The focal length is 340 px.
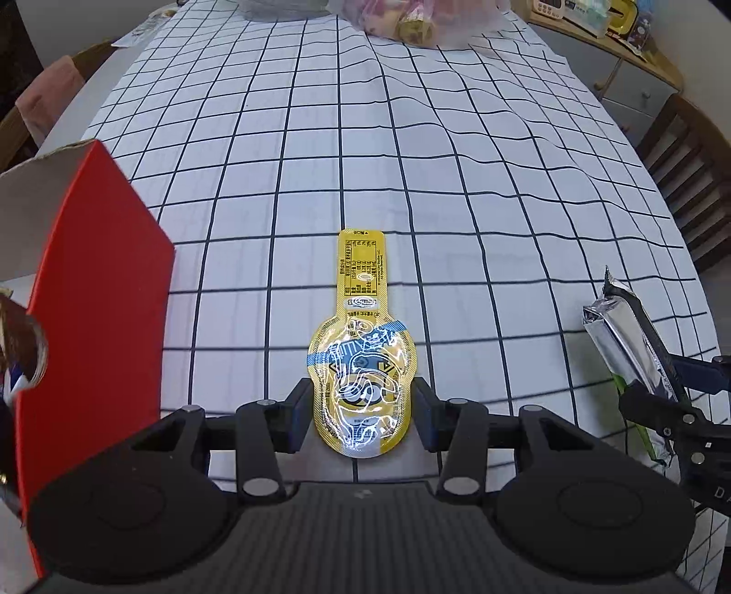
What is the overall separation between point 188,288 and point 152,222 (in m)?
0.050

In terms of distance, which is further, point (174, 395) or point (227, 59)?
point (227, 59)

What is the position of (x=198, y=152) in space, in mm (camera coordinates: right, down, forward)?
(-141, -132, 251)

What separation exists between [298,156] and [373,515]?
10.10 inches

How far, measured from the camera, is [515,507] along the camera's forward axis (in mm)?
49

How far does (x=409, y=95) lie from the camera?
288 millimetres

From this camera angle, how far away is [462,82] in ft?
1.014

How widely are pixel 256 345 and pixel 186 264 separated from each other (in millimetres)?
79

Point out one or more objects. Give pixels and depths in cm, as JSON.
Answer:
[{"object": "foil bar", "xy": [630, 337], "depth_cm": 13.9}, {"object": "yellow cartoon snack pouch", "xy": [362, 364], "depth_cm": 15.3}, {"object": "red open-topped box", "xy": [95, 293], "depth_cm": 12.0}]

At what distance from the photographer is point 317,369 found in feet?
0.505

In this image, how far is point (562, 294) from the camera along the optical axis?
211mm

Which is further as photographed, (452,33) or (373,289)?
(452,33)

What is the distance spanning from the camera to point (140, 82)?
309 mm

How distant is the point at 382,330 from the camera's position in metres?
0.158

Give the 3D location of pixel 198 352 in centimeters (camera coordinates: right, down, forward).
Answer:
(-9.7, 2.9, 18.6)

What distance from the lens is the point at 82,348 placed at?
0.353ft

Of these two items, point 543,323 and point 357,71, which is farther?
point 357,71

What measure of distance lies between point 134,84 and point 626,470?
55.1 cm
